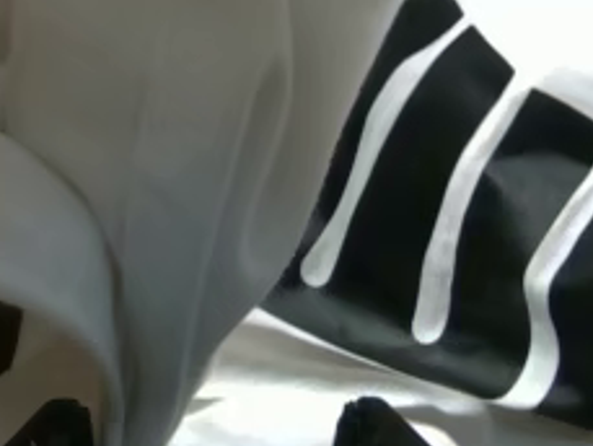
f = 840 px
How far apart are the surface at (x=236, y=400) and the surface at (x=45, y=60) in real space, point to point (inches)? Roughly 3.4 in.
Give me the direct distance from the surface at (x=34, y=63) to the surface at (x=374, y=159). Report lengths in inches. It's about 3.0 in.
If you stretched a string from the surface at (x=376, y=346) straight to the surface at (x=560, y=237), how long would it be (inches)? Roughly 2.0 in in a straight line.
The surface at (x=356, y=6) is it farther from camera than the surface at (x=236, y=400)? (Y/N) N
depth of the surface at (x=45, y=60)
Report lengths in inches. Maybe 5.7 in.
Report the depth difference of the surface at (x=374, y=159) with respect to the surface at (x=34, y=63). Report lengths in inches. Something like 1.5 in.
